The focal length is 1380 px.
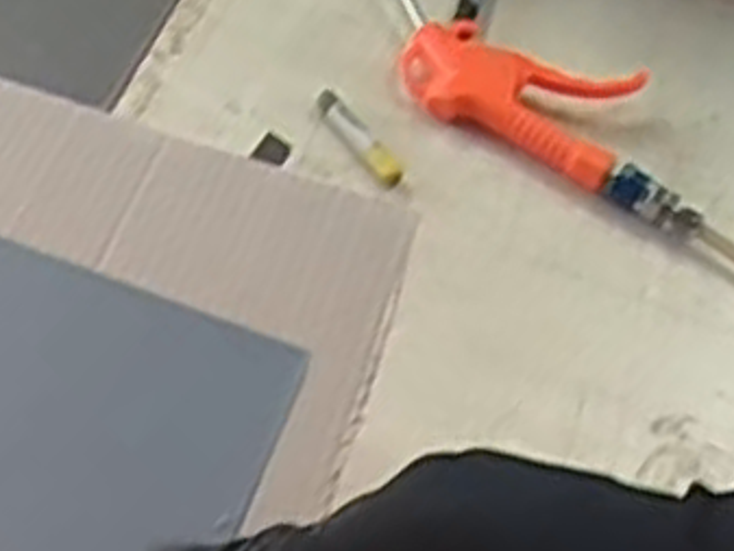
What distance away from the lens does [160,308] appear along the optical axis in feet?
1.52

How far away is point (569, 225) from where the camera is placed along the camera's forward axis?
0.79m

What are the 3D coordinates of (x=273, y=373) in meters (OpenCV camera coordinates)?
(-0.031, 0.033, 0.461)

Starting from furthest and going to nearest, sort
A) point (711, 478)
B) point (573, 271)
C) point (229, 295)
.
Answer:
1. point (573, 271)
2. point (711, 478)
3. point (229, 295)

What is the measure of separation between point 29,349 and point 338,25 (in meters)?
0.45

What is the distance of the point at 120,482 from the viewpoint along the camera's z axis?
46.3 cm

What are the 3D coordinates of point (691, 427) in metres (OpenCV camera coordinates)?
(0.161, 0.076, 0.715)

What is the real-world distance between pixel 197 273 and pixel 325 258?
55mm

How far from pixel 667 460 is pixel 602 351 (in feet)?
0.22

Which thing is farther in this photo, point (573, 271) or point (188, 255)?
point (573, 271)

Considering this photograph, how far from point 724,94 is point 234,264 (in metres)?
0.41

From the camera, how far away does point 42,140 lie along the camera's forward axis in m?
0.61

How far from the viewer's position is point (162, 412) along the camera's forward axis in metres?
0.46

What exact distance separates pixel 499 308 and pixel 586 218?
89 millimetres

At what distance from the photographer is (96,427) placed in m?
0.46

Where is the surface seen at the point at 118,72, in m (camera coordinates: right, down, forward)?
(-0.147, -0.120, 0.808)

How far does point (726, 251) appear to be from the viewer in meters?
0.78

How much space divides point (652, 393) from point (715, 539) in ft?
1.21

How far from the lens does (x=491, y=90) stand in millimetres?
814

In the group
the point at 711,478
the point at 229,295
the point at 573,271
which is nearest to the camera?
the point at 229,295

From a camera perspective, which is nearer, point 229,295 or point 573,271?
point 229,295

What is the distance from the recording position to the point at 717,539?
36.4 centimetres

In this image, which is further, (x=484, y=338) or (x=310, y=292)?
(x=484, y=338)
